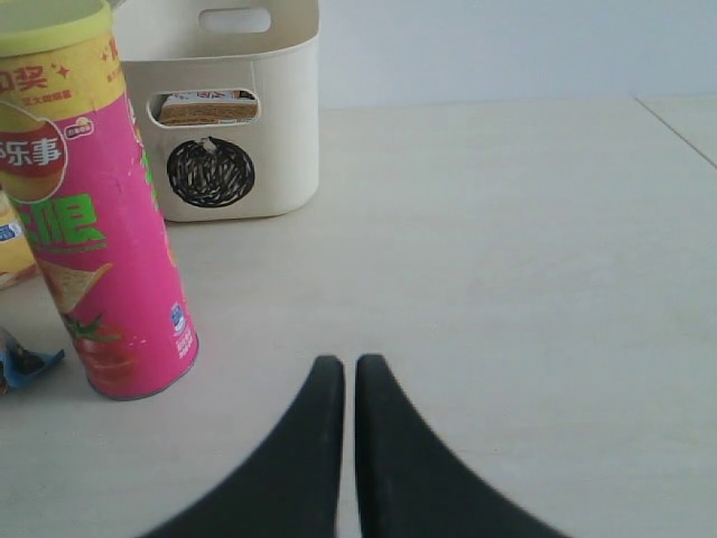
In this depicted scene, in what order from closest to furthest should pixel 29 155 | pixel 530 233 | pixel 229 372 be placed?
1. pixel 29 155
2. pixel 229 372
3. pixel 530 233

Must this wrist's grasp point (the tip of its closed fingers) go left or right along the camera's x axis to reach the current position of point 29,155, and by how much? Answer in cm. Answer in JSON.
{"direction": "left", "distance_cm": 13.4}

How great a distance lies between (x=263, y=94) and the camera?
398mm

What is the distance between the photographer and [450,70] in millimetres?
633

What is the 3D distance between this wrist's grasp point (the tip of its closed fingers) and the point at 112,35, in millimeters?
195

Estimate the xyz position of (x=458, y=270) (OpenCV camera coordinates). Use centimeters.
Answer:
(7.6, 1.9, 40.9)

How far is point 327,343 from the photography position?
0.353 metres

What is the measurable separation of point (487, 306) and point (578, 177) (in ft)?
0.673

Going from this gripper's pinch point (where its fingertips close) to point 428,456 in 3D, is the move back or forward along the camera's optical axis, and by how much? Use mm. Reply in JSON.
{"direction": "back", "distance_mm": 42}

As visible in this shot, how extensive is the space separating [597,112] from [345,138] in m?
0.284

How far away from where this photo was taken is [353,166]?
0.543m

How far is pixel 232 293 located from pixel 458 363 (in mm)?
167

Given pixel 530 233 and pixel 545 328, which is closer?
pixel 545 328

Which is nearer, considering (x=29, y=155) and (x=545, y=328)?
(x=29, y=155)

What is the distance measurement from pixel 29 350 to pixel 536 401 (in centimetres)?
31.5

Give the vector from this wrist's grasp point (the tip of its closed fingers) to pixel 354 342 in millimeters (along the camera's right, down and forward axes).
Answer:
(-1, 30, 233)

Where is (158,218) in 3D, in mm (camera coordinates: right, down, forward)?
(-103, -14, 289)

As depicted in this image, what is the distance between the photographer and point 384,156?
558 mm

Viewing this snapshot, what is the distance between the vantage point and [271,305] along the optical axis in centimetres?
38.4

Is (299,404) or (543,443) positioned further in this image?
(543,443)

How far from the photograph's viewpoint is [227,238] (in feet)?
1.482

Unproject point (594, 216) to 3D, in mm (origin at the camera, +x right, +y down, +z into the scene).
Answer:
(196, -24, 458)

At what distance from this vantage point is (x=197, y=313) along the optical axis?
1.250 feet

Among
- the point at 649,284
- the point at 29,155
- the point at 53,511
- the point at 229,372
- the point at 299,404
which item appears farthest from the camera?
the point at 649,284

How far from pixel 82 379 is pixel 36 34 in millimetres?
211

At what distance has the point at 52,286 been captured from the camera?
0.276 meters

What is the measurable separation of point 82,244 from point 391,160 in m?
0.343
